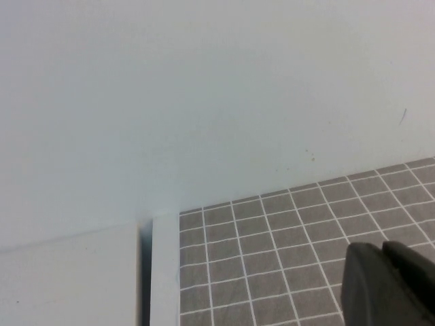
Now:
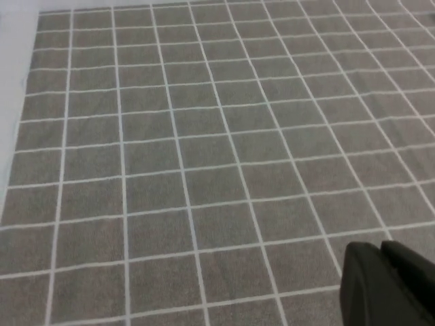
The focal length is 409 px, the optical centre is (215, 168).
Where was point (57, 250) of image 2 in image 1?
out of view
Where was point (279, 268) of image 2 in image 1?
out of view
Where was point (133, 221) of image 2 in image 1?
out of view
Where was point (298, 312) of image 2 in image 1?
out of view
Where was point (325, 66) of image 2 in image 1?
[405, 224]
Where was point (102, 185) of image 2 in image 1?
out of view
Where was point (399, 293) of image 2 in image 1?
on the gripper
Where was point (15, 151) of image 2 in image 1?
out of view
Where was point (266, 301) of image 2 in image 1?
out of view
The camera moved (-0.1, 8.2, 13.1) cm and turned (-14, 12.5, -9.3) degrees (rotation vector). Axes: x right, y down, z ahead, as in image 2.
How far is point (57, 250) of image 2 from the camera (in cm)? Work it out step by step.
In image 1: out of view, so can't triangulate
Depth ≈ 29.6 cm
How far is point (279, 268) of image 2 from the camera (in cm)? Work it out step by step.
In image 1: out of view, so can't triangulate
Depth ≈ 30.1 cm
